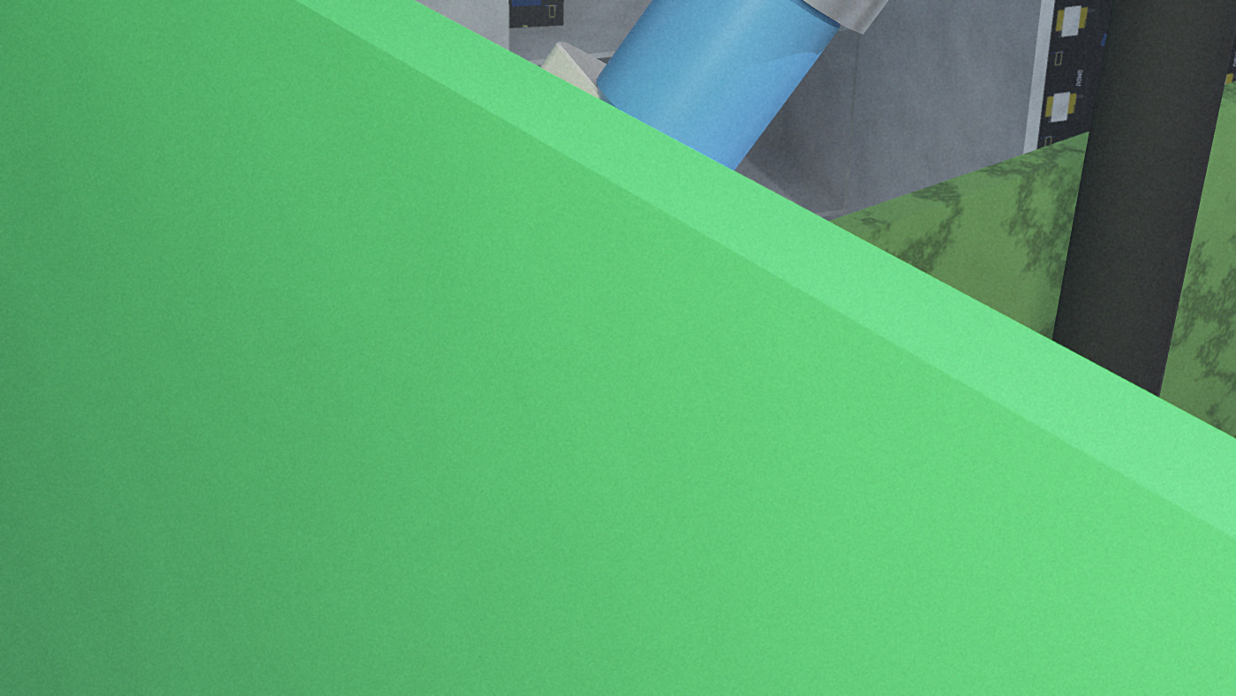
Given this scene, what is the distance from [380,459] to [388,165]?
7.4 centimetres

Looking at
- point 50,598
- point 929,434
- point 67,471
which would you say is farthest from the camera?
point 50,598

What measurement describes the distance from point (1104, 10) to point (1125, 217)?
110.04 inches

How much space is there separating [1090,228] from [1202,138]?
2.54 inches

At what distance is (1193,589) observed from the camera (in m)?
0.294

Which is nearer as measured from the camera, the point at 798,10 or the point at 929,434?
the point at 929,434

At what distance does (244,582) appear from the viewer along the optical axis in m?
0.566

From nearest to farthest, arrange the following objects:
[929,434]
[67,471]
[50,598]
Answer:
[929,434]
[67,471]
[50,598]

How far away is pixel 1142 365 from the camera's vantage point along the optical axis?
102.0 centimetres

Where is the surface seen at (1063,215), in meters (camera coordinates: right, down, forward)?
(0.244, -0.073, 1.199)

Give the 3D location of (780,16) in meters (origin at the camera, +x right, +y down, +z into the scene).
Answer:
(0.050, -0.101, 0.667)

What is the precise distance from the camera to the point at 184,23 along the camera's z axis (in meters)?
0.497

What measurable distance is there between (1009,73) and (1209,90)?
48.99 inches

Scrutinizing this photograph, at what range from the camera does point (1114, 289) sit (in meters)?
1.002

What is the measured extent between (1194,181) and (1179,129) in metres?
0.031

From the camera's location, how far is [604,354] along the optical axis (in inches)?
15.57

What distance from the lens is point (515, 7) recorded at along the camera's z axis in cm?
250.2

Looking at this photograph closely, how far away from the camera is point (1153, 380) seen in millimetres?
1030

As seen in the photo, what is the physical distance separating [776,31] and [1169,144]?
1.164 feet

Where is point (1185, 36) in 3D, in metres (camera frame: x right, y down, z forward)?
(0.244, -0.134, 0.942)

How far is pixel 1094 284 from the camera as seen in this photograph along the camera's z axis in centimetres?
100.7

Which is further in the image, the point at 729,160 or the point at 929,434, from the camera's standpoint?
the point at 729,160

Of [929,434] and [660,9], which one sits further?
[660,9]
